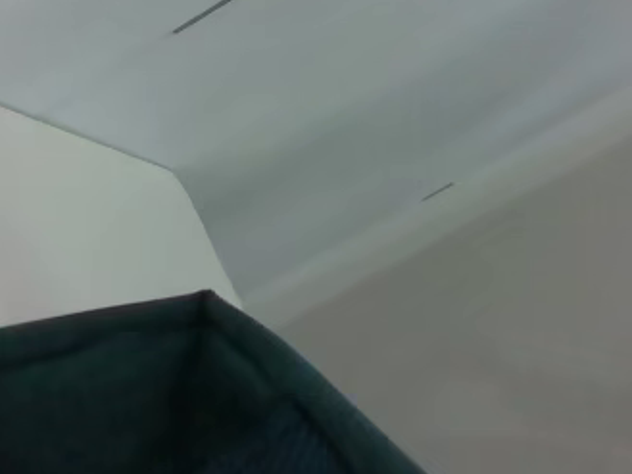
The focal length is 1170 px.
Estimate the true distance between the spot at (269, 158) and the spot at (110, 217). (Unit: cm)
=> roughly 24.2 cm
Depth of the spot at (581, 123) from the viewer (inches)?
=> Estimated at 51.2 in.
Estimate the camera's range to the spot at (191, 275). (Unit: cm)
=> Its depth is about 80.9 cm.
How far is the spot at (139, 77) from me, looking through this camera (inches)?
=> I'd estimate 27.5 in.
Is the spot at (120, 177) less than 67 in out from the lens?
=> yes
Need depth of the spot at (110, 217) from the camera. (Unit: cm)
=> Roughly 72.7 cm from the viewpoint.
